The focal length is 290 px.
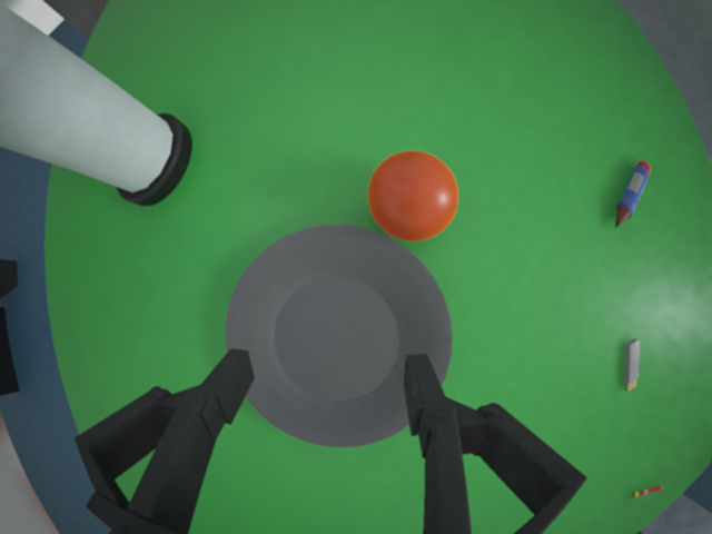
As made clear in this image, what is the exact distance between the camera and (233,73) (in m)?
0.222

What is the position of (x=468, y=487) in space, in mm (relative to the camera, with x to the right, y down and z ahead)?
(97, 189, 187)

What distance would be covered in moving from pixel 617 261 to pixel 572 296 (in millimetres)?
67

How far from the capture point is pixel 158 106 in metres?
0.227

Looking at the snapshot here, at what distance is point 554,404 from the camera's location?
0.611 ft

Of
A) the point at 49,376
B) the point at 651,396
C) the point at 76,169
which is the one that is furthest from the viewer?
the point at 49,376

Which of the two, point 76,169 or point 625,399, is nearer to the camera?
point 76,169

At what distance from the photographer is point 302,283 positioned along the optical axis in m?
0.200

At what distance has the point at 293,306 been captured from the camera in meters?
0.201

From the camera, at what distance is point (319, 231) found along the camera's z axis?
0.630 ft

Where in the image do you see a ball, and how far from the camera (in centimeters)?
(413, 196), 14.8 centimeters

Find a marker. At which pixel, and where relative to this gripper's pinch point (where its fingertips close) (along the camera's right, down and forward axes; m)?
(632, 193), offset (0.264, -0.108, 0.064)

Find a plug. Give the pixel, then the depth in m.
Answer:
(631,363), 0.173 m

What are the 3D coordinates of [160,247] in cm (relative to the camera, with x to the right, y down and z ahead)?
(-17.1, -1.7, 21.6)

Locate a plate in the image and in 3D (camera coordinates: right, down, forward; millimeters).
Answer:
[336, 333], at (-13, 46, 198)

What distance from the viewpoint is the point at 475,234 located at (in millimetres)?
199

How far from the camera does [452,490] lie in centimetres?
4.9

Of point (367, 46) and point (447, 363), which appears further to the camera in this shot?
point (367, 46)

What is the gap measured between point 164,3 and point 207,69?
0.250 metres

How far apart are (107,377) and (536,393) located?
1.349ft

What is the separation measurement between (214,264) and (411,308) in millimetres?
153
